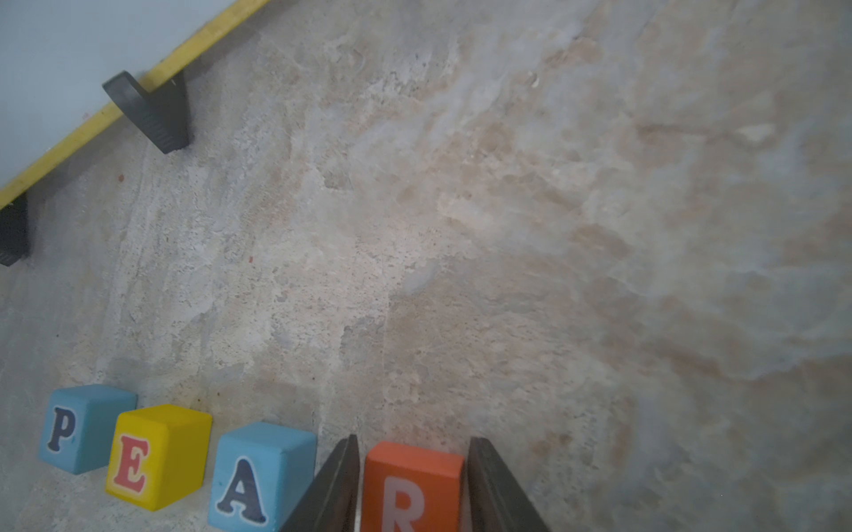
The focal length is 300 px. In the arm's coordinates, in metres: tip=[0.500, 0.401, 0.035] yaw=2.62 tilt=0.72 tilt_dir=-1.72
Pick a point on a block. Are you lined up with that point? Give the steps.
Block: at (161, 440)
Going straight down, the gripper lands at: (413, 452)
Offset right in the picture ≈ -0.101 m
Offset up in the picture ≈ -0.004 m
Picture right, in the arm's axes = (cos(yaw), sin(yaw)) = (cos(2.62), sin(2.62)) = (-0.867, 0.498)
Picture up, in the arm's axes = (-sin(yaw), cos(yaw)) = (-0.498, -0.867)
Move = offset right × picture right + offset up × picture up = -0.101 × (-0.867, 0.498) + (-0.004) × (-0.498, -0.867) = (0.090, -0.047) m
Target = tip + move = (0.500, 0.401) + (0.090, -0.047) = (0.590, 0.354) m
Distance to move = √(0.090² + (-0.047)²) = 0.102 m
Lined up (within 0.02 m)? 0.102 ≥ 0.02, so no
